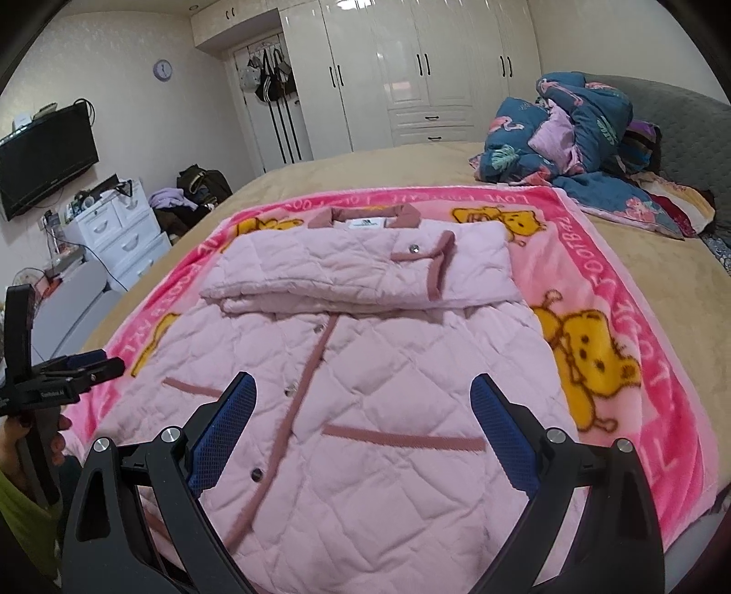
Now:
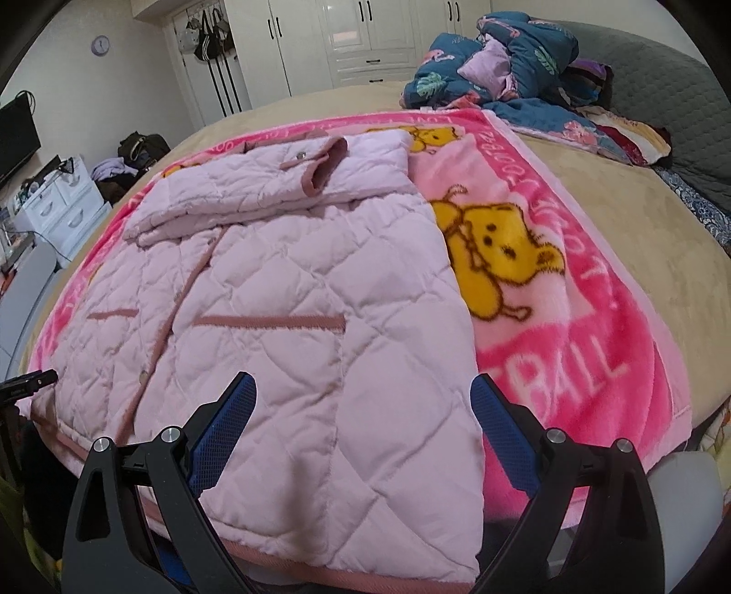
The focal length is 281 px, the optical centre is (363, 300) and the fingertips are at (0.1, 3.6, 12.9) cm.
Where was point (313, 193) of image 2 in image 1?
[435, 299]
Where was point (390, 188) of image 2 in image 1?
[503, 298]
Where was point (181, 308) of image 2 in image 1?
[302, 409]
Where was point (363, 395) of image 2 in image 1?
[506, 508]
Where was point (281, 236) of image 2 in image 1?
[406, 342]
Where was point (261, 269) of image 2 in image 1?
[391, 379]
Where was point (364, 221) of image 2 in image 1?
[488, 336]
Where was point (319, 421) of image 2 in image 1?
[471, 530]
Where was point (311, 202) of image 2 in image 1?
[430, 305]
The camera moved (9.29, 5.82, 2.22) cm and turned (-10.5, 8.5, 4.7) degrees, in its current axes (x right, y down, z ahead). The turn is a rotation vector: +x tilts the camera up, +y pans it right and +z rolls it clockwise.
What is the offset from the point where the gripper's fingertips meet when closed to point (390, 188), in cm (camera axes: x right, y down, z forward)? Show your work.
Match in image 1: (503, 298)
Lens distortion: too large to triangulate
Depth by eye ≈ 32.2 cm
Right of the camera ≈ 3.2 cm
Down from the camera ≈ -13.5 cm
Offset = (right, down, depth) − fingertips = (3.2, -13.5, 32.2) − (0.1, 3.6, 12.9) = (3.1, -17.1, 19.3) cm
Would the fingertips close on that exact spot? no
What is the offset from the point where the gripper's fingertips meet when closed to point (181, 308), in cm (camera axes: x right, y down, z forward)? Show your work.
Match in image 1: (302, 409)
Lens distortion: too large to triangulate
Depth by eye ≈ 24.5 cm
Right of the camera ≈ -18.8 cm
Down from the camera ≈ 0.8 cm
Offset = (right, down, depth) − fingertips = (-18.8, 0.8, 24.5) − (0.1, 3.6, 12.9) = (-18.9, -2.8, 11.6) cm
Would the fingertips close on that exact spot? no
